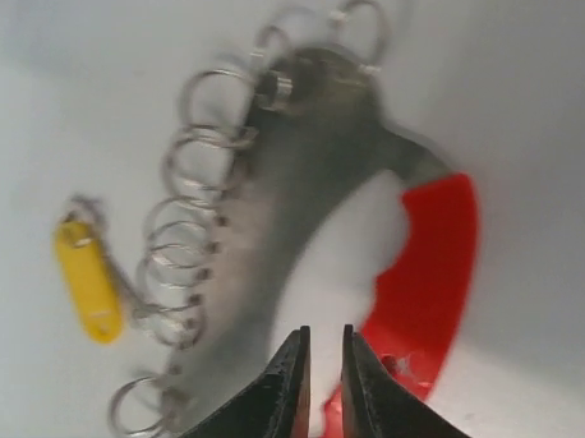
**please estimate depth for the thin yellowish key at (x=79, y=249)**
20.9 centimetres

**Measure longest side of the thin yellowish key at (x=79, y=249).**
5.0 centimetres

